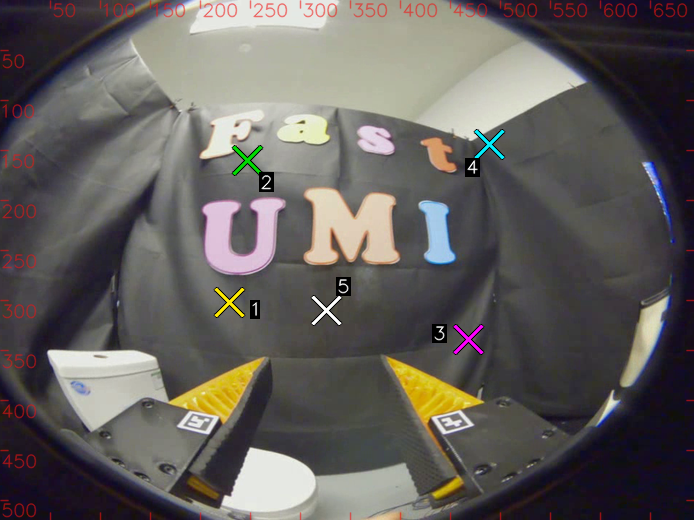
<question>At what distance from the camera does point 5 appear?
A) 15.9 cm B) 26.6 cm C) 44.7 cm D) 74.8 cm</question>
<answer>D) 74.8 cm</answer>
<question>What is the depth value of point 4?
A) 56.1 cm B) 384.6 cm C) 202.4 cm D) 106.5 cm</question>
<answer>D) 106.5 cm</answer>
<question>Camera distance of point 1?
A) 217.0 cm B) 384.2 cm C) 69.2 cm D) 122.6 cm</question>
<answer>C) 69.2 cm</answer>
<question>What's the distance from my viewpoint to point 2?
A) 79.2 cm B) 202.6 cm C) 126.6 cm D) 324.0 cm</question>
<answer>A) 79.2 cm</answer>
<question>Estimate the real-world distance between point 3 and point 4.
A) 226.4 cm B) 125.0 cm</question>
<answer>B) 125.0 cm</answer>
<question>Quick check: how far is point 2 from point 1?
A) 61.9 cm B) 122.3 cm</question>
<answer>A) 61.9 cm</answer>
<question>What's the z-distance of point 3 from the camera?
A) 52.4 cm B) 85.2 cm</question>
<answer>B) 85.2 cm</answer>
